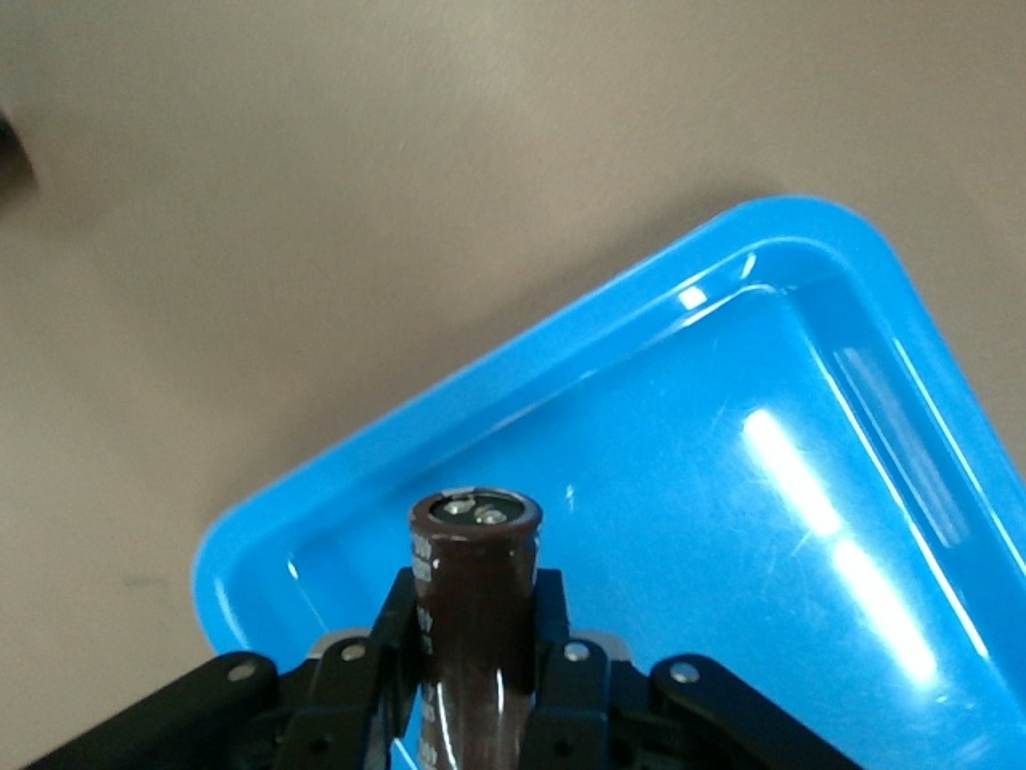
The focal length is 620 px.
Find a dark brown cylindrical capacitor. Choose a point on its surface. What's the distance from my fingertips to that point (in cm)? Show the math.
Where the fingertips would meet: at (479, 626), depth: about 16.4 cm
Dark brown cylindrical capacitor: at (475, 536), depth: about 12.5 cm
Forward = object depth - fingertip depth = 12.5 - 16.4 = -3.9 cm
Right of the fingertips: about 0.2 cm
Down from the fingertips: about -3.3 cm
Straight-line distance = sqrt(forward^2 + right^2 + down^2) = sqrt((-3.9)^2 + 0.2^2 + (-3.3)^2) = 5.1 cm
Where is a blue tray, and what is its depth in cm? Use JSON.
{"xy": [754, 445], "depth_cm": 22.0}
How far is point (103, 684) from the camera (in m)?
0.272
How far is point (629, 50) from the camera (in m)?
0.212
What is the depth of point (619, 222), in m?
0.219
